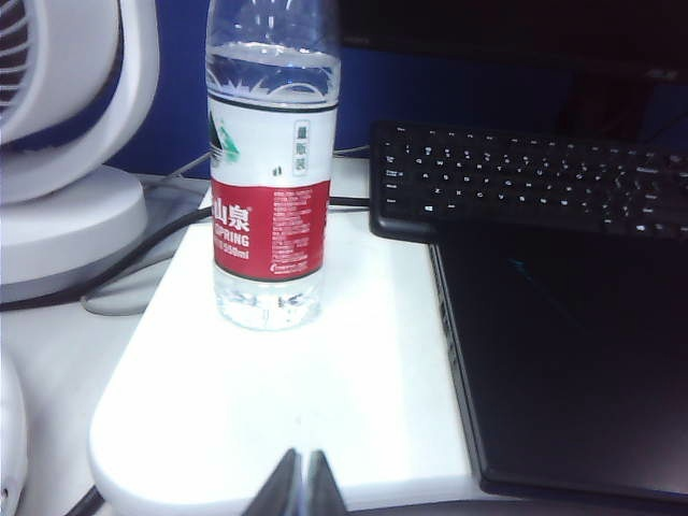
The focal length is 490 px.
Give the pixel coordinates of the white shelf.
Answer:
(324, 409)

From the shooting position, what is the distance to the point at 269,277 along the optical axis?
0.260 m

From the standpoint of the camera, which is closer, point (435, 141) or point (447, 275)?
point (447, 275)

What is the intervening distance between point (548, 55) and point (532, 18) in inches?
1.40

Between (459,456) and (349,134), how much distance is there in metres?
0.456

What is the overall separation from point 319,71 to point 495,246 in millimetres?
207

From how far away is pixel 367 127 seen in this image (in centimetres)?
59.5

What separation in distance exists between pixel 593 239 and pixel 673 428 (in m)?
0.203

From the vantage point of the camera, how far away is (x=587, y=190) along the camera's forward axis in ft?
1.465

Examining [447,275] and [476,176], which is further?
[476,176]

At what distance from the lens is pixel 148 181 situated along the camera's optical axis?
58.6 cm

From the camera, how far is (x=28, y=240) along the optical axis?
0.340m

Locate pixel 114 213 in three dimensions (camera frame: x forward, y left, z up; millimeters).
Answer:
(390, 190, 37)

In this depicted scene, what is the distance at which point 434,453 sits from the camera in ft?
0.712

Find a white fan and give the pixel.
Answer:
[65,140]

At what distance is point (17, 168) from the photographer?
1.251ft

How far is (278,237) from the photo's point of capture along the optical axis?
0.821ft

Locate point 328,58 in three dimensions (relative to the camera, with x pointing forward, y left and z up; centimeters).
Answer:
(22.7, 1.1, 9.3)

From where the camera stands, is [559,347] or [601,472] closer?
[601,472]
